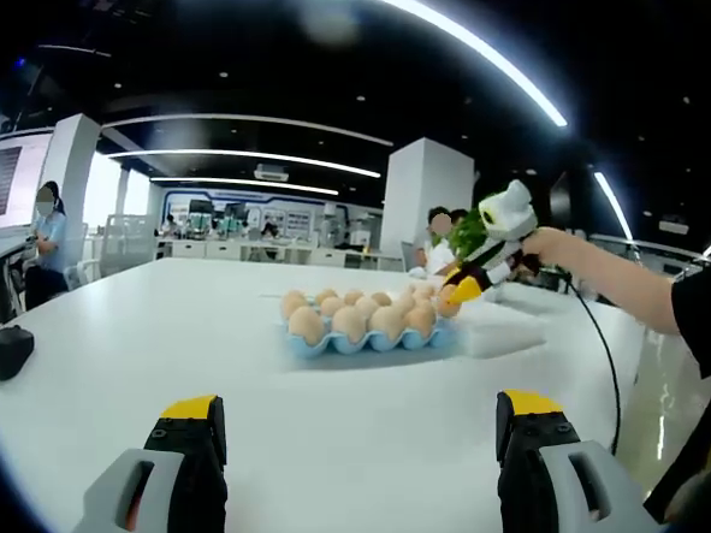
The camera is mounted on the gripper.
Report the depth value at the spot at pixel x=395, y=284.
The spot at pixel x=395, y=284 sits 928 mm from the camera.

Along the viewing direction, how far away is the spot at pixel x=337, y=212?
The range from the camera to the spot at pixel x=337, y=212 is 5759 mm.

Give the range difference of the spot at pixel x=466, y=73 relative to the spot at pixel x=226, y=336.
The spot at pixel x=466, y=73 is farther from the camera than the spot at pixel x=226, y=336 by 1632 mm.

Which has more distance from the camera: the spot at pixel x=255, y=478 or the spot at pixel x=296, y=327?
Between the spot at pixel x=296, y=327 and the spot at pixel x=255, y=478, the more distant from the lens is the spot at pixel x=296, y=327.

